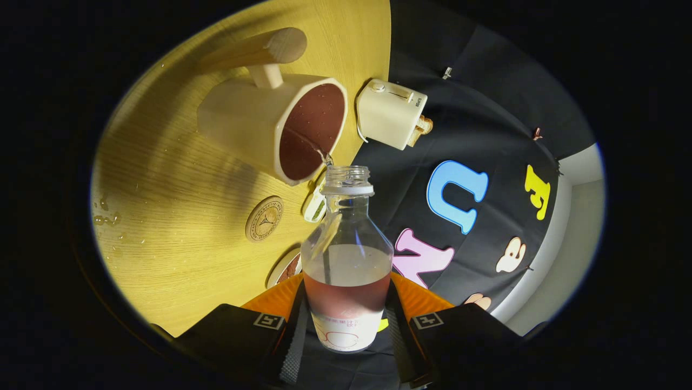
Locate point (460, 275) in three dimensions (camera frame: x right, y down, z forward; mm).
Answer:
(521, 404, 669)

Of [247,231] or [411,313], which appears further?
[247,231]

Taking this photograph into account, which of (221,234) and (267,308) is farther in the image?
(221,234)

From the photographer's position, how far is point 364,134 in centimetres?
46.8

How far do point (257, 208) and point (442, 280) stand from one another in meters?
0.824

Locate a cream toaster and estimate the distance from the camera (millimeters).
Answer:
(392, 112), 339 millimeters

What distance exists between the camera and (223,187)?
16.5 cm

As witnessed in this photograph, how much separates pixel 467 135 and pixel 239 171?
0.956 m

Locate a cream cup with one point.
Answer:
[254,122]

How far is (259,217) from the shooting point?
10.42 inches

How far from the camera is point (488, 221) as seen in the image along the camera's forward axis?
26.39 inches

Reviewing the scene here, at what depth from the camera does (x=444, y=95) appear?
71.9cm

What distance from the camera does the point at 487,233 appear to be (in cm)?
66.6

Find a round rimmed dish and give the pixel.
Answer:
(284, 269)

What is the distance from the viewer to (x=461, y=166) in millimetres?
702

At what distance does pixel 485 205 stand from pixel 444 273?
0.417 m

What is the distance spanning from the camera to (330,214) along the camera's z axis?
0.107 m

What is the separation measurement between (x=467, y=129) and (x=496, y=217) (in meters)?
0.533

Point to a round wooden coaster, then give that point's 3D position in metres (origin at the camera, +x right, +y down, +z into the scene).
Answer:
(264, 218), at (-0.152, 0.033, 0.280)

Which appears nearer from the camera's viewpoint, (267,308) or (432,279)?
(267,308)

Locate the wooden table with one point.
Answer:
(178,260)

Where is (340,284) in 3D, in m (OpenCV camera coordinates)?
(-0.006, 0.054, 0.091)
